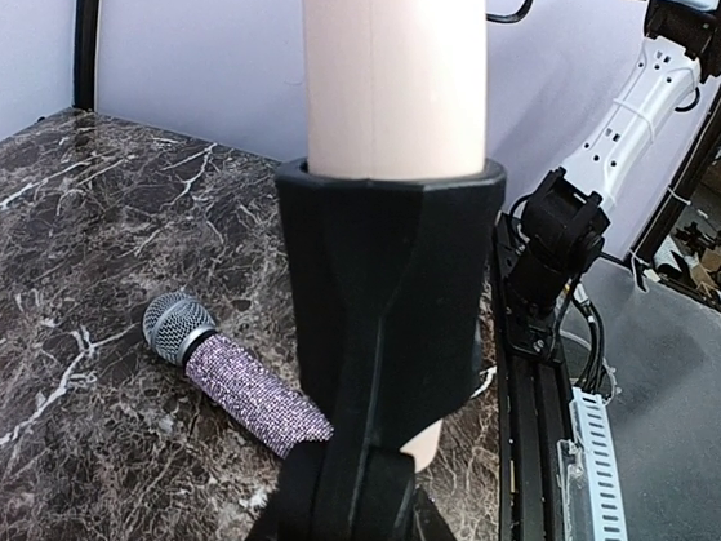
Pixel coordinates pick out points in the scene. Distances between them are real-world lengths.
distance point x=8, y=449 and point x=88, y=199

308mm or so.

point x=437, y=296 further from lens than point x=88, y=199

No

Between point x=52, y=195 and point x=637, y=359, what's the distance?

Around 723mm, point to point.

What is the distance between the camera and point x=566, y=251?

The camera is 397mm from point x=566, y=251.

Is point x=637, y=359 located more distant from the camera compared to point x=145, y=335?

Yes

